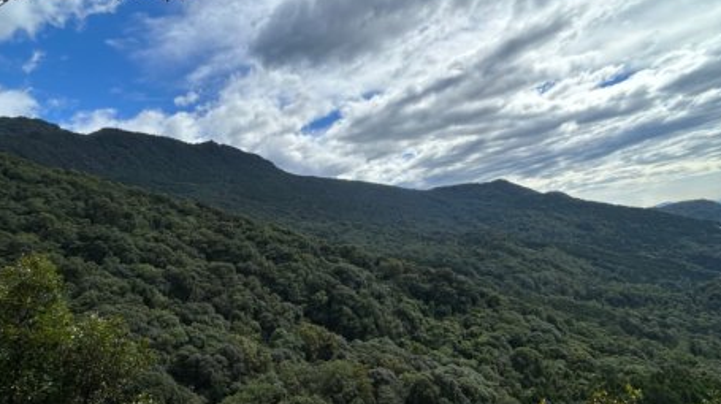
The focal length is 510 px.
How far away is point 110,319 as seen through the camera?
1553 cm

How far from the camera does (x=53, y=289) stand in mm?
15856

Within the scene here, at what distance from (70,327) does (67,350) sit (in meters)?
0.91

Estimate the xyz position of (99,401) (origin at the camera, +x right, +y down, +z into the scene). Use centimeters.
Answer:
(-720, 551, 1398)

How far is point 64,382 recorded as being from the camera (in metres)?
13.2

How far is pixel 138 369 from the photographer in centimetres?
1491

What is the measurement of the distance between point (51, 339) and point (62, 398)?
154 cm

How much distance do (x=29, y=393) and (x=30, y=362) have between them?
2.55 ft

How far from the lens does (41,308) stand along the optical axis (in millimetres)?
14882

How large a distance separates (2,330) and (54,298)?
8.98 ft

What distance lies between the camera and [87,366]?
45.0ft

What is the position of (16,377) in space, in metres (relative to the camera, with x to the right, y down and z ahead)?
(-8.47, 4.35, 12.57)

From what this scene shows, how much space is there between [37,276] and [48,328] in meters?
2.82

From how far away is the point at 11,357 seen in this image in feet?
41.7

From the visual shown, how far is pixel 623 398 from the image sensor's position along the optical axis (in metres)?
11.0

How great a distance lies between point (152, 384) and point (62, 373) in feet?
234

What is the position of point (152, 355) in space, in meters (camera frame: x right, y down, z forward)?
(-6.48, 4.82, 15.88)

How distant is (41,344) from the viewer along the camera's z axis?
1307 centimetres
